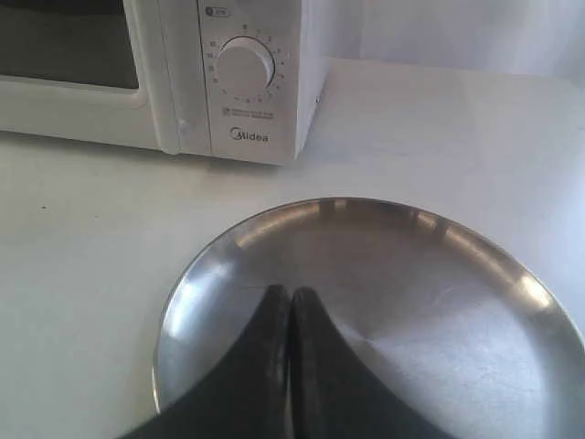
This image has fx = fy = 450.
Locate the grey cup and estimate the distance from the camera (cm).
Grey cup not found.
